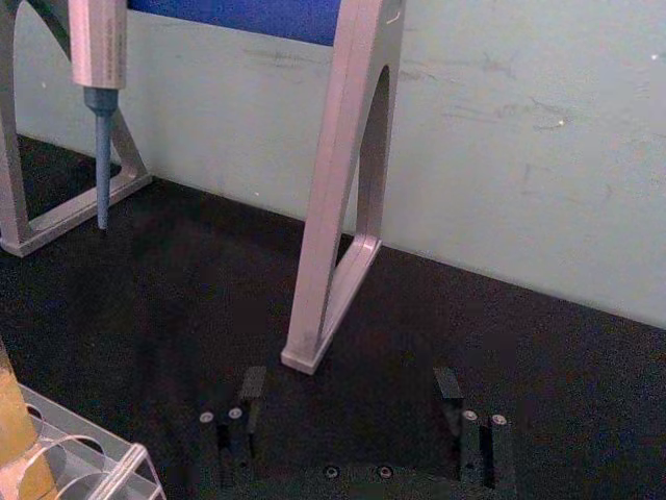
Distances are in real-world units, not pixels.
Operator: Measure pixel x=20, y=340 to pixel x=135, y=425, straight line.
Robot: 11.9 cm
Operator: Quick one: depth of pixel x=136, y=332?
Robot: 30.6 cm
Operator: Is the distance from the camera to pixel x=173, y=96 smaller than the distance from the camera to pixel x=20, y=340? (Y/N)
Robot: N
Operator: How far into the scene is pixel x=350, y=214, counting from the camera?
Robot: 42.3 cm
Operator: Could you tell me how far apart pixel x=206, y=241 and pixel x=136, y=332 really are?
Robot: 11.9 cm
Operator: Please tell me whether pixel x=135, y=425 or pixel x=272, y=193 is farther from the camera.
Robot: Pixel x=272, y=193
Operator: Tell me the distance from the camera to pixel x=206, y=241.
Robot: 39.9 cm
